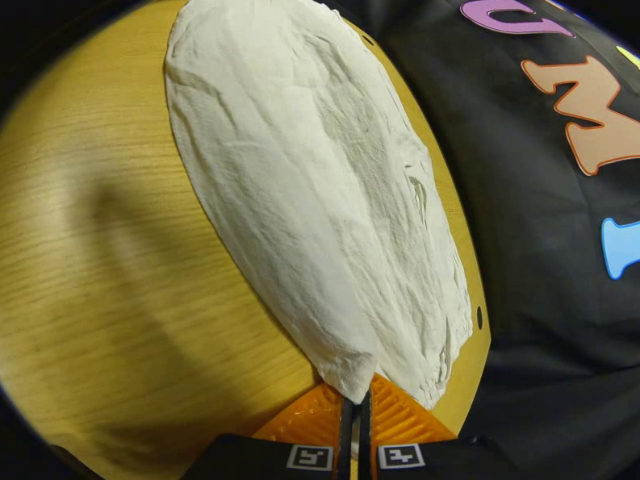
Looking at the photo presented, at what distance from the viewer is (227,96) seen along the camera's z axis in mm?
95

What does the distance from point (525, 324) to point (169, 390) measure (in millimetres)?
789

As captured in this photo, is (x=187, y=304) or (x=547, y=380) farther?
(x=547, y=380)

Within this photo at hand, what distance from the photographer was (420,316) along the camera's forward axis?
169mm

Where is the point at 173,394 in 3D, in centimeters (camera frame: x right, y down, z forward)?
(-5.7, 6.1, 6.7)

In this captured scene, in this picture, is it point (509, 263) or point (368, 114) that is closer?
point (368, 114)

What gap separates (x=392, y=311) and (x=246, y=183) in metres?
0.114

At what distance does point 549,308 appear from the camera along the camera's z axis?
0.456 m

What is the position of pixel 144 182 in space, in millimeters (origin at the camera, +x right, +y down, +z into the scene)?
(-69, -27, 82)

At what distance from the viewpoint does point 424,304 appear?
0.171 meters

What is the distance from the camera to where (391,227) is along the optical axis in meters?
0.171

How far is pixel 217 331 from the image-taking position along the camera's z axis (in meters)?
0.089

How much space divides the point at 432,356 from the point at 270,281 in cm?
15.3

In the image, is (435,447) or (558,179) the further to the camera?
(558,179)

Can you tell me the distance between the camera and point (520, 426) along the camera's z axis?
36.2cm

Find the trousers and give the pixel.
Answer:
(311, 187)

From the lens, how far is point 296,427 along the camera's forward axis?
2.91 inches

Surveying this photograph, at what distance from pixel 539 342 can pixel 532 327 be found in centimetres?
6.8
